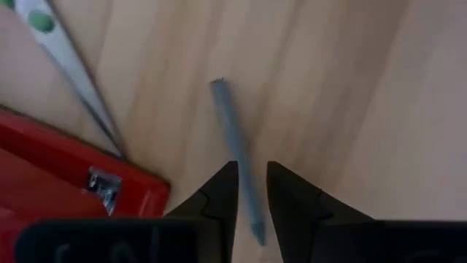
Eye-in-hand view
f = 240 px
Q1. Test item: indicate whether the scissor blade is located left or right of the gripper.
A1. left

Q2. Say whether the grey-blue crayon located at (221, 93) is less than 30 millimetres from the pincer tips. True or false?
A2. false

Q3. How far forward until the jaws are level with the scissor blade?
A3. ~34 millimetres

Q4. Based on the wrist camera image, which vertical direction must the end effector shift to point directly at the scissor blade?
A4. up

